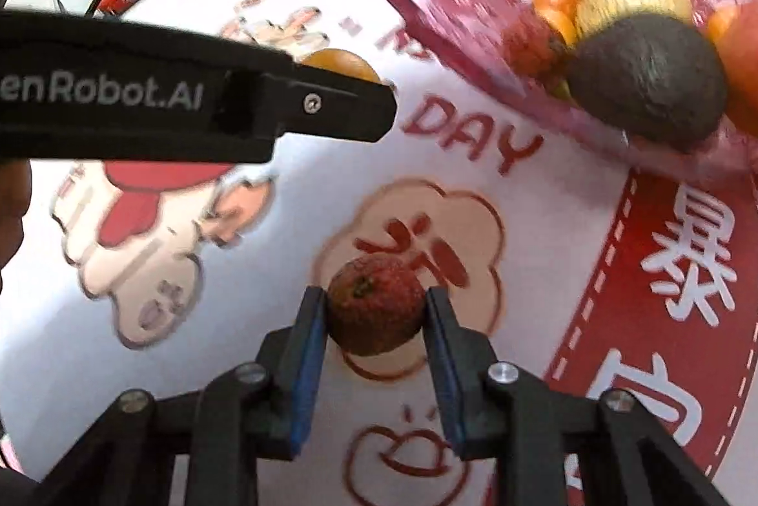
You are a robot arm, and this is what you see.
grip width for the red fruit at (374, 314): 2.7 centimeters
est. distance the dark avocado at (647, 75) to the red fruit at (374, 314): 11.7 centimeters
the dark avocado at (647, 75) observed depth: 10.5 centimeters
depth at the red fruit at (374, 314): 10.3 centimeters
